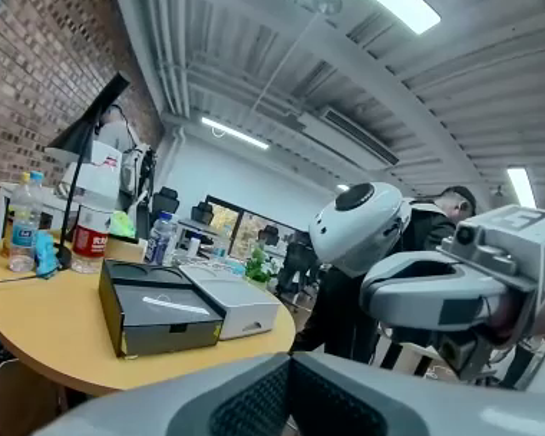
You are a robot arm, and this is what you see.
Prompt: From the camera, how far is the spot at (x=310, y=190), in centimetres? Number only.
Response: 451.9

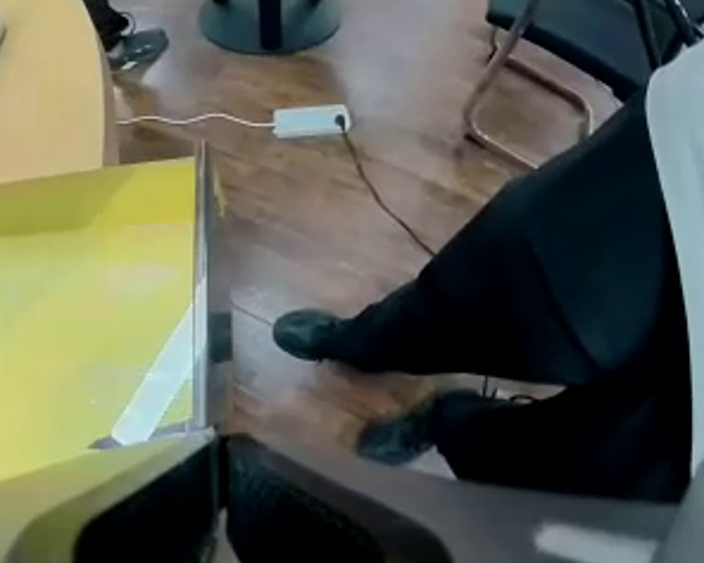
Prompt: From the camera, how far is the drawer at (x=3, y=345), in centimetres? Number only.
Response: 10.2

